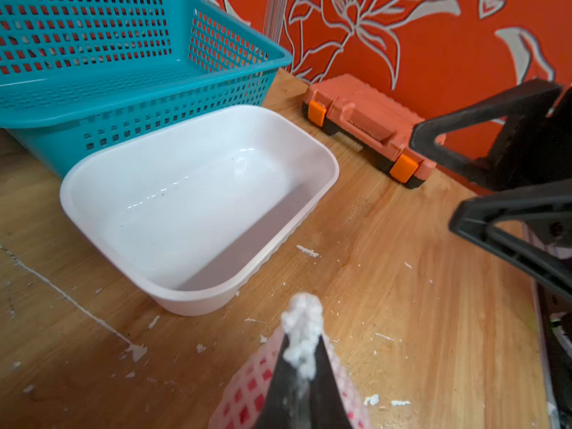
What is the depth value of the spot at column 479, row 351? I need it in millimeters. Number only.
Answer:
257
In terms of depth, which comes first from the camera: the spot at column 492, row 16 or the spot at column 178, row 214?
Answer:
spot at column 178, row 214
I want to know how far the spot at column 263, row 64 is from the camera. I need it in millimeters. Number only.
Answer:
321
